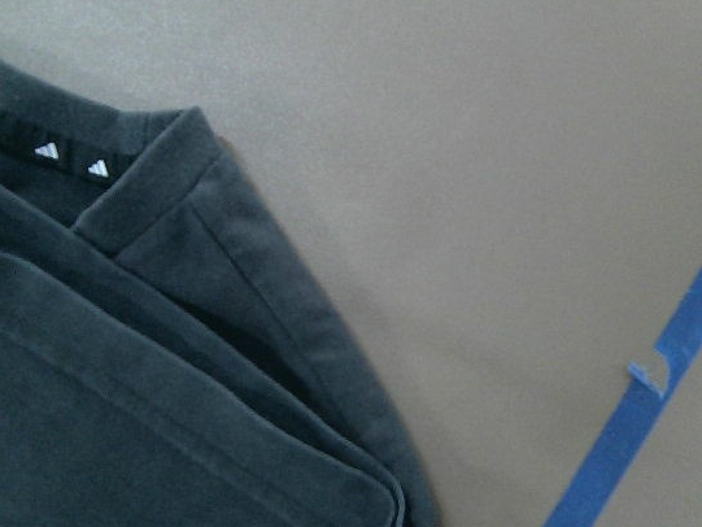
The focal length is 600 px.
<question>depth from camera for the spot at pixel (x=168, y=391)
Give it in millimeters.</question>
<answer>165 mm</answer>
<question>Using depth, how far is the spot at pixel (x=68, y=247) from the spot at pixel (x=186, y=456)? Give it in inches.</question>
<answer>2.7 in</answer>
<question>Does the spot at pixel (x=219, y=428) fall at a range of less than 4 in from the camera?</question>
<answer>no</answer>
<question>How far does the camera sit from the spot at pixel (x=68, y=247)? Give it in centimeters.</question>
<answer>17.4 cm</answer>
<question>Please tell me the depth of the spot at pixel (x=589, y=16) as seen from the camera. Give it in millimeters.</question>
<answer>179 mm</answer>
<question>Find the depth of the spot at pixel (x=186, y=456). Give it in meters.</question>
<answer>0.162 m</answer>
